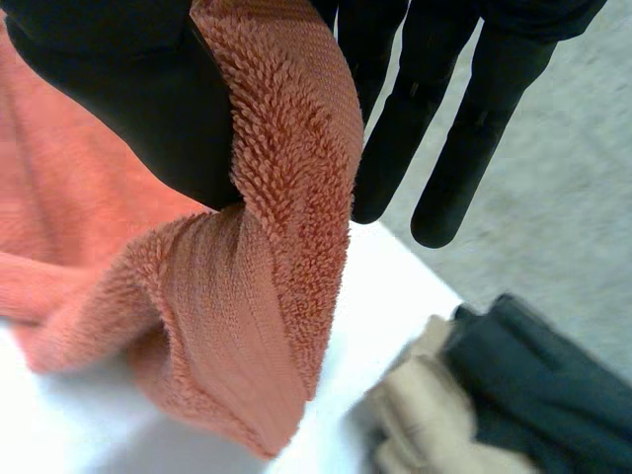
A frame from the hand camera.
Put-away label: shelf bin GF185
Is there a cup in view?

No, there isn't.

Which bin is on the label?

The label says bin GF185.

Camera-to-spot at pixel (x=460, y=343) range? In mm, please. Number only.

274

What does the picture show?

A black gripper holds a fluffy orange towel over a white surface, with dark and beige cloths lying nearby.

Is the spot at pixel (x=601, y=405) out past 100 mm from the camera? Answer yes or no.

yes

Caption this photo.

Gripper holding an orange towel

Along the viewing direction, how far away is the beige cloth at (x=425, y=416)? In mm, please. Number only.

255

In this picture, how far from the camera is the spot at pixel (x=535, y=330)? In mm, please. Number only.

272

